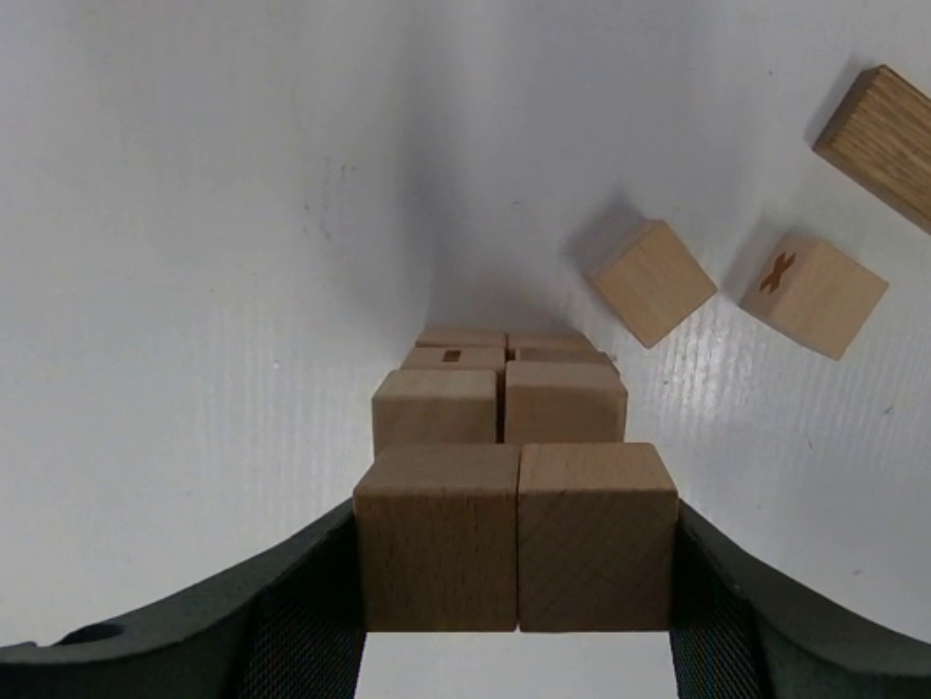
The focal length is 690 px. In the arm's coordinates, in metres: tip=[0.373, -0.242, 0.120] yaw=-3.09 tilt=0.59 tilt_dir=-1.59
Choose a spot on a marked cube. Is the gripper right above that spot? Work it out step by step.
Marked cube: pixel (434, 504)
Where the gripper would land: (520, 507)
Error right in the image ≈ -0.016 m
Error up in the image ≈ 0.010 m
Image right, in the arm's axes = (cos(yaw), sin(yaw)) = (cos(-3.09), sin(-3.09)) = (-0.999, -0.052)
Image up, in the arm's axes = (-sin(yaw), cos(yaw)) = (0.052, -0.999)
Move = error right × image right + error up × image up = -0.016 × (-0.999, -0.052) + 0.010 × (0.052, -0.999) = (0.017, -0.009) m
Target = tip + move = (0.373, -0.242) + (0.017, -0.009) = (0.390, -0.251) m
Distance to move = √(0.017² + (-0.009)²) = 0.019 m
Lined up (within 0.02 m)? 0.019 < 0.02, so yes
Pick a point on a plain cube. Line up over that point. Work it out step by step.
Plain cube: pixel (598, 504)
Where the gripper would land: (520, 507)
Error right in the image ≈ 0.015 m
Error up in the image ≈ 0.010 m
Image right, in the arm's axes = (cos(yaw), sin(yaw)) = (cos(-3.09), sin(-3.09)) = (-0.999, -0.052)
Image up, in the arm's axes = (-sin(yaw), cos(yaw)) = (0.052, -0.999)
Move = error right × image right + error up × image up = 0.015 × (-0.999, -0.052) + 0.010 × (0.052, -0.999) = (-0.014, -0.011) m
Target = tip + move = (0.373, -0.242) + (-0.014, -0.011) = (0.359, -0.253) m
Distance to move = √((-0.014)² + (-0.011)²) = 0.018 m
Lined up to begin with (within 0.02 m)? 0.018 < 0.02, so yes
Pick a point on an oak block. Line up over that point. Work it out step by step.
Oak block: pixel (891, 139)
Where the gripper would land: (520, 507)
Error right in the image ≈ 0.123 m
Error up in the image ≈ 0.087 m
Image right, in the arm's axes = (cos(yaw), sin(yaw)) = (cos(-3.09), sin(-3.09)) = (-0.999, -0.052)
Image up, in the arm's axes = (-sin(yaw), cos(yaw)) = (0.052, -0.999)
Move = error right × image right + error up × image up = 0.123 × (-0.999, -0.052) + 0.087 × (0.052, -0.999) = (-0.118, -0.093) m
Target = tip + move = (0.373, -0.242) + (-0.118, -0.093) = (0.255, -0.335) m
Distance to move = √((-0.118)² + (-0.093)²) = 0.150 m
Lined up to begin with (within 0.02 m)? 0.150 ≥ 0.02, so no
